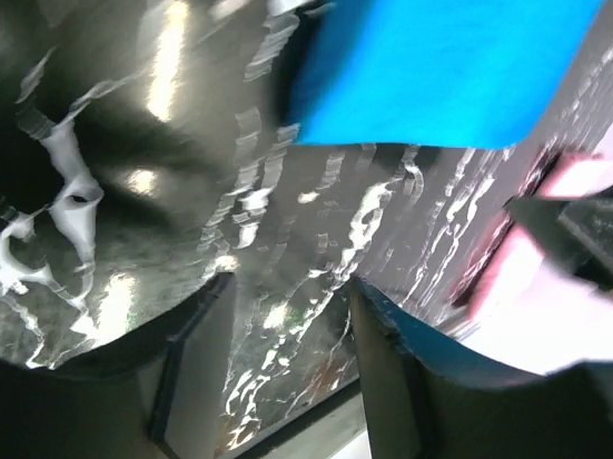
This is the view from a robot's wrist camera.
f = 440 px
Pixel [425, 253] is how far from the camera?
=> 0.351m
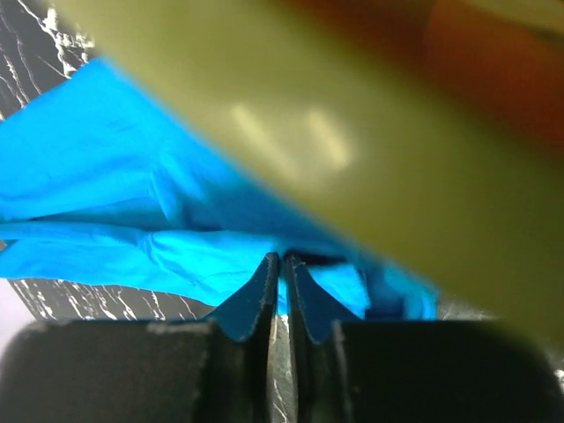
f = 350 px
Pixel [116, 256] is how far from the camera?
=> 0.389m
